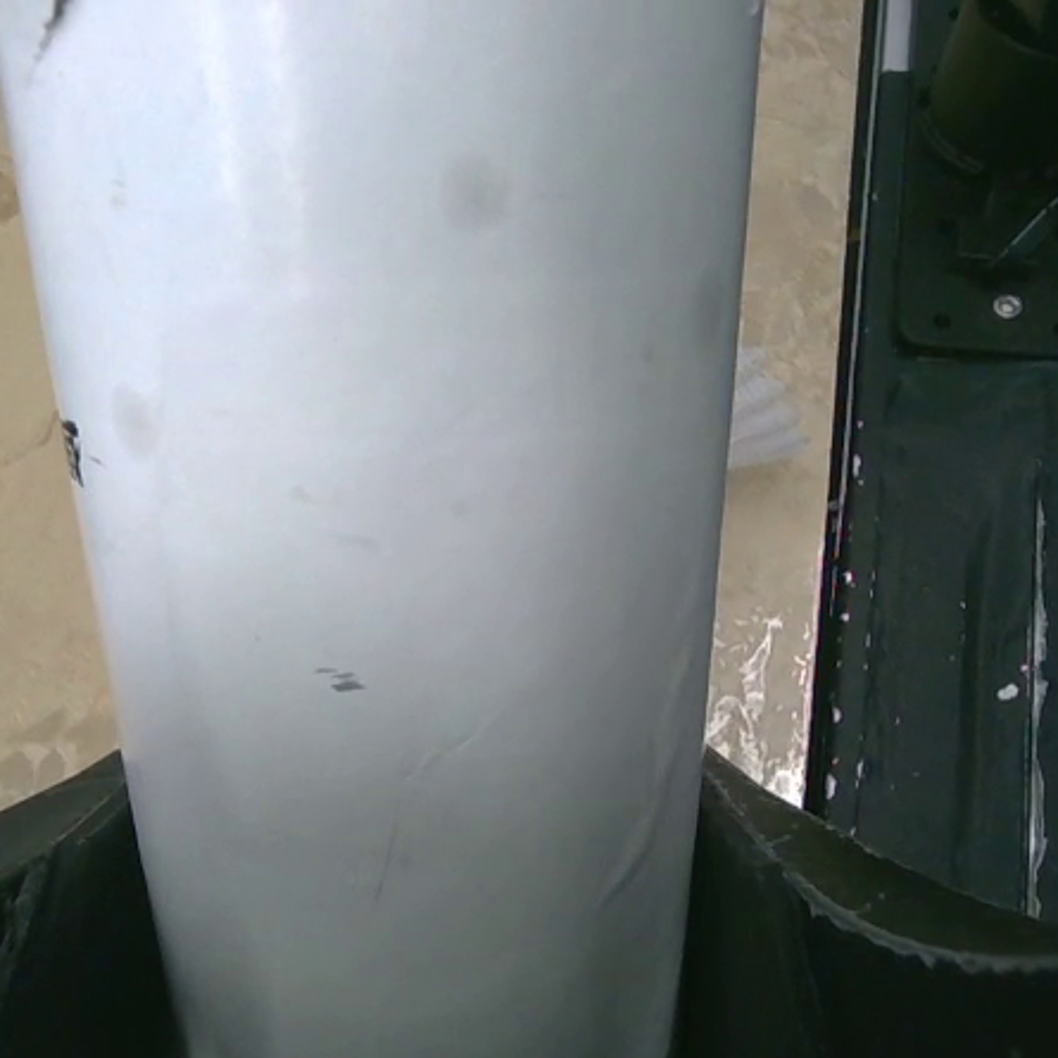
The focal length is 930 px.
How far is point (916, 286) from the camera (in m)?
0.341
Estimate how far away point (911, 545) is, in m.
0.319
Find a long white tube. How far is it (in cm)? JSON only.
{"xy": [388, 262], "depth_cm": 6.0}
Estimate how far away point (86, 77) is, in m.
0.061
